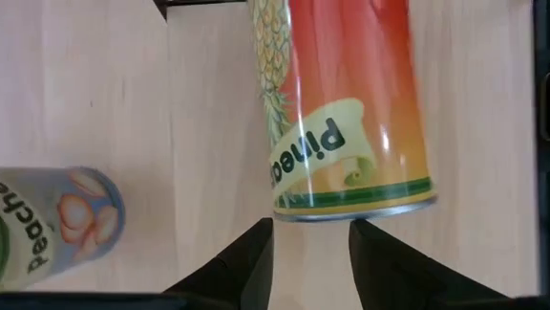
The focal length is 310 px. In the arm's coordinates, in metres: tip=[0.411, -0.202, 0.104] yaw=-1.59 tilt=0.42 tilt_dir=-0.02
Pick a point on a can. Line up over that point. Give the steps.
Can: pixel (48, 210)
Where the gripper would land: (300, 218)
Error right in the picture: about -0.128 m
Error up in the picture: about 0.005 m
Picture right, in the arm's axes = (cos(yaw), sin(yaw)) = (cos(-1.59), sin(-1.59)) = (-0.019, -1.000)
Picture up, in the arm's axes = (-sin(yaw), cos(yaw)) = (1.000, -0.019)
Move = error right * picture right + error up * picture up = -0.128 * (-0.019, -1.000) + 0.005 * (1.000, -0.019) = (0.007, 0.128) m
New position = tip + move = (0.411, -0.202) + (0.007, 0.128) = (0.418, -0.074) m
Length of the move = sqrt(0.007^2 + 0.128^2) = 0.128 m
Lined up before the move (within 0.02 m)? 0.128 >= 0.02, so no
